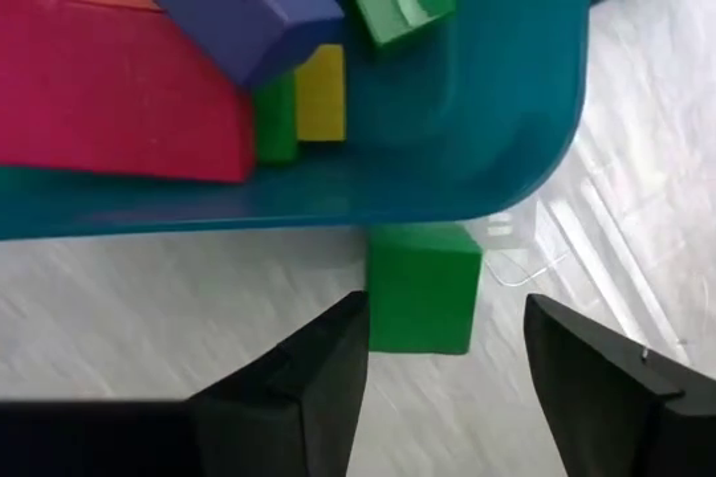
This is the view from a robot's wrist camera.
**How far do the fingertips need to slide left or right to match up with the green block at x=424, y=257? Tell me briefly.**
About 0.6 cm to the left.

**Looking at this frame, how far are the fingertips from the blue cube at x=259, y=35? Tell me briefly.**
roughly 7.4 cm

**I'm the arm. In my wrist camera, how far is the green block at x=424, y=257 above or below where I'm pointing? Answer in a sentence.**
Jog 1.1 cm up.

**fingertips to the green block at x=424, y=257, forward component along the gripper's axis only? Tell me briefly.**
Around 1.0 cm forward.

